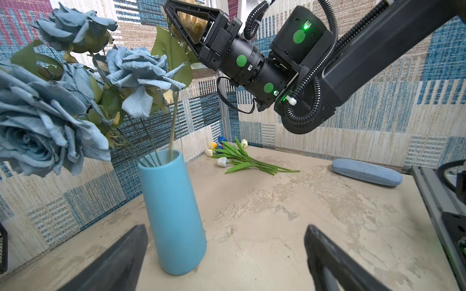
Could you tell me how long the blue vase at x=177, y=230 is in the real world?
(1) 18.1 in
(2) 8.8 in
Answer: (2)
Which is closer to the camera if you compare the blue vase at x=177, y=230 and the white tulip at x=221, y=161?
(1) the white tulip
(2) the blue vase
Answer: (2)
